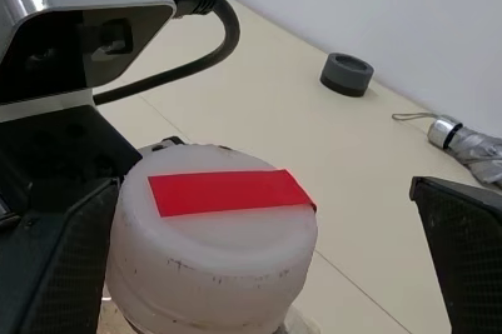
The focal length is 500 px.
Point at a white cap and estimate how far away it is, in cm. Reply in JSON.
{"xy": [207, 283], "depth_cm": 8.9}
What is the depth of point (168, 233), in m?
0.091
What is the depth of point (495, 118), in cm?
60.2
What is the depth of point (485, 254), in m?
0.077
